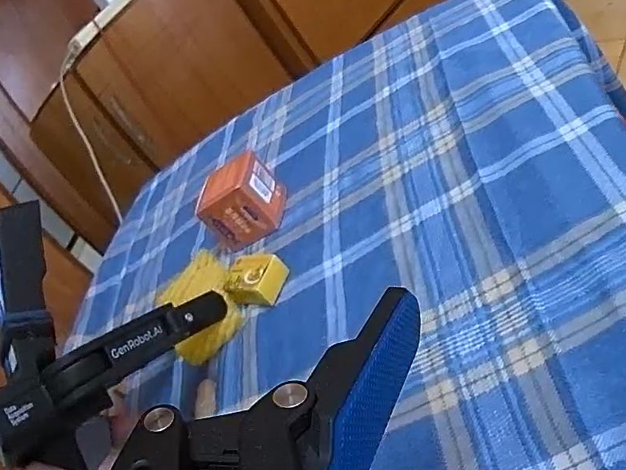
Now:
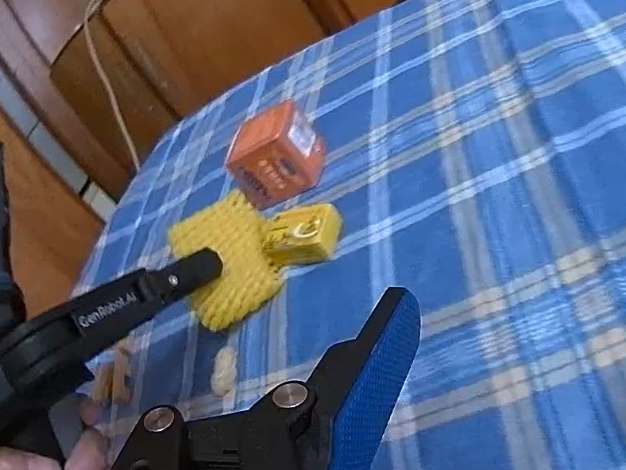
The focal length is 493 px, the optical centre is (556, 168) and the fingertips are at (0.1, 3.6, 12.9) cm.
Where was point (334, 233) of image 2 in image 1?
[279, 278]
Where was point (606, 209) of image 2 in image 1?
[522, 233]
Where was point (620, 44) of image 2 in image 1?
[542, 76]
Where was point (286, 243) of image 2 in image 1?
[239, 287]
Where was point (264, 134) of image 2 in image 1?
[227, 184]
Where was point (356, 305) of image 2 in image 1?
[313, 335]
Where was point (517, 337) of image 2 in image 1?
[446, 353]
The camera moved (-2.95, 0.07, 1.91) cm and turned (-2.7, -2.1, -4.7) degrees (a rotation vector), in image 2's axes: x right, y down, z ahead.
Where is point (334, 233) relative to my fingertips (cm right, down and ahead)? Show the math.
In image 1: (279, 278)
Lens distortion: too large to triangulate
Depth by eye ≈ 24.0 cm
Right of the camera ≈ -11.8 cm
Down from the camera ≈ 3.4 cm
From the fingertips = (right, down, depth) - fingertips = (-11.8, 3.4, 24.0) - (0.1, 3.6, 12.9) = (-11.9, -0.2, 11.1) cm
Between the fingers? no
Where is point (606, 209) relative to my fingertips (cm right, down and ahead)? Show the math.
In image 1: (522, 233)
Lens distortion: small
Corrected for the turn = (522, 233) rotated by (2.7, 2.1, 4.7) degrees = (536, 207)
Disparity in x = 536 - 606 = -70 px
Pixels from centre = 536 - 556 = -20 px
Depth = (focal length × move right - pixels from centre × move ahead) / disparity = (493 × (-2.95) - (-20) × 1.91) / (-70) = (-1454.35 - (-38.2)) / (-70) = -1416.15 / (-70) = 20.2 cm
Right of the camera = (x - centre x) × depth / focal length = (606 - 556) × 20.2 / 493 = 2.0 cm
Down from the camera = (y - centre y) × depth / focal length = (209 - 168) × 20.2 / 493 = 1.7 cm
From the fingertips = (right, down, depth) - fingertips = (2.0, 1.7, 20.2) - (0.1, 3.6, 12.9) = (1.9, -1.9, 7.3) cm
Between the fingers? no
